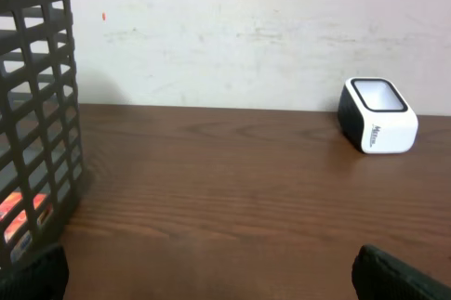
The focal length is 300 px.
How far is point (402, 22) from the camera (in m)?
0.522
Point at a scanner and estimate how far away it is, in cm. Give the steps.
Position in the image: (378, 116)
Endpoints: (338, 115), (416, 115)
Apparent size = 416 - 338 = 78 px
True size: about 11.9 cm
Distance from the camera = focal length * true size / apparent size = 300 * 11.9 / 78 = 45.8 cm
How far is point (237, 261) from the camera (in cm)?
29.6
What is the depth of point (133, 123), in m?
0.544
